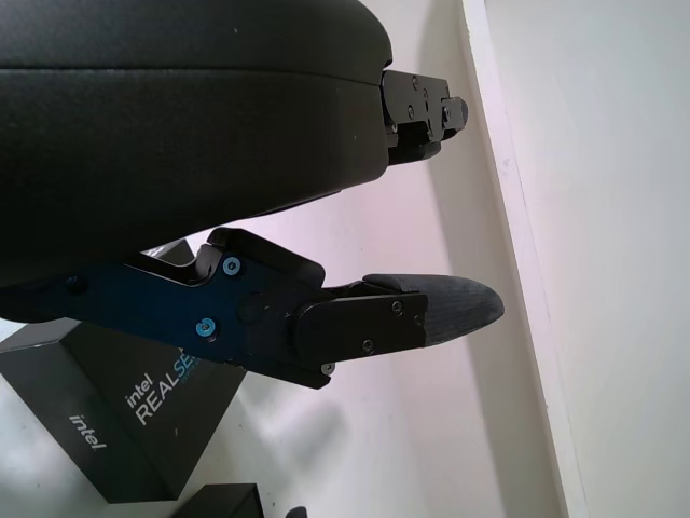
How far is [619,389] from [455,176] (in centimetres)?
31.0

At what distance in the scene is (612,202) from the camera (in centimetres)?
46.4

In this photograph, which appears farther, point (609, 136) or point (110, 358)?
point (609, 136)

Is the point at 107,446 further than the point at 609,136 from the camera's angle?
No

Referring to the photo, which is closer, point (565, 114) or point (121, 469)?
point (121, 469)

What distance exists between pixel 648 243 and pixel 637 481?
27.6 centimetres

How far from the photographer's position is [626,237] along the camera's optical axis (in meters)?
0.463

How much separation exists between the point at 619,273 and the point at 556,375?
13.7 centimetres

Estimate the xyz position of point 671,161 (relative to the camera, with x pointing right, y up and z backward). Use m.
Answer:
(0.347, 0.100, -0.445)

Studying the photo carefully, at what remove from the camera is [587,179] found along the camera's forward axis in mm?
469

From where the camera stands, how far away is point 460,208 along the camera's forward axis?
20.56 inches

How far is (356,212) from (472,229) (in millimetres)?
149

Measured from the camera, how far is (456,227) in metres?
0.527

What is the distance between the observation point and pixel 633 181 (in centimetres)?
45.7

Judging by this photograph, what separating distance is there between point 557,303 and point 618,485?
0.225 metres

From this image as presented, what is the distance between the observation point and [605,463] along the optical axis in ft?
1.617

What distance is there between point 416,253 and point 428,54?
9.65 inches

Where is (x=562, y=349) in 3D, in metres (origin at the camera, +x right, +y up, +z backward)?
(0.256, -0.110, -0.493)

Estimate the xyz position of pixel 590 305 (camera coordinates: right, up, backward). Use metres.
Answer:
(0.282, -0.057, -0.480)

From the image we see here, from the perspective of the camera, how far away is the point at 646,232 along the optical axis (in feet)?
1.501

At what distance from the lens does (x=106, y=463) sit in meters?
0.162
